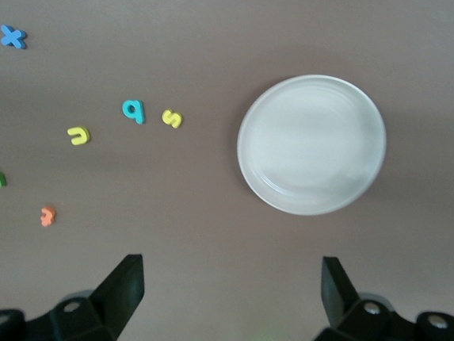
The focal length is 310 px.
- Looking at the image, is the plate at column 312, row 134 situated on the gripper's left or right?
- That's right.
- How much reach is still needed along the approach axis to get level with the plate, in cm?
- 27.1 centimetres along the approach axis.
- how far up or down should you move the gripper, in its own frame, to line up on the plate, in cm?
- Should be 5.3 centimetres up.
